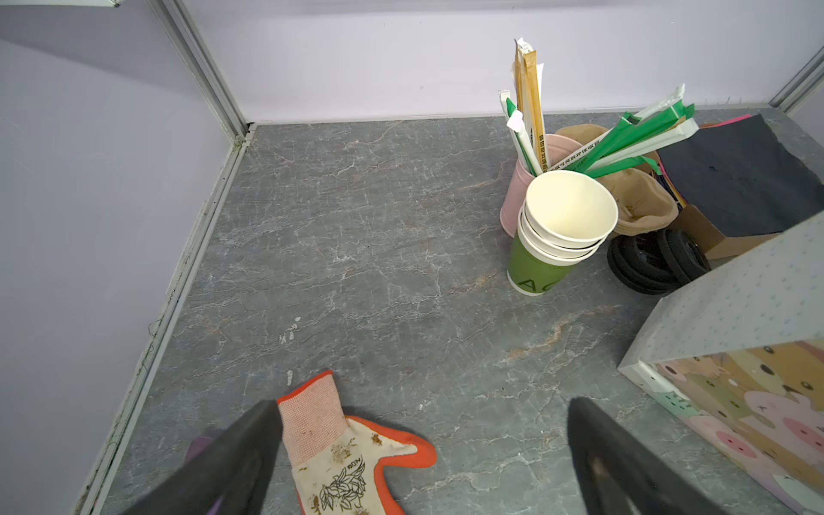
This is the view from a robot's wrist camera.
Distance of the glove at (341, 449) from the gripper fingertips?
25.1 centimeters
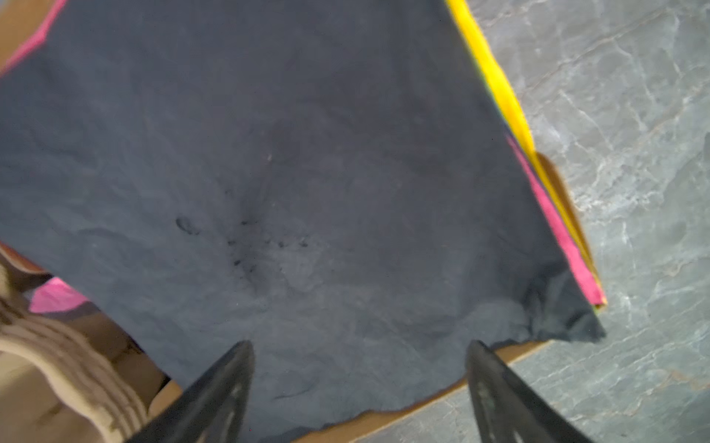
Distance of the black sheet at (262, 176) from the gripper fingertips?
7.5 centimeters
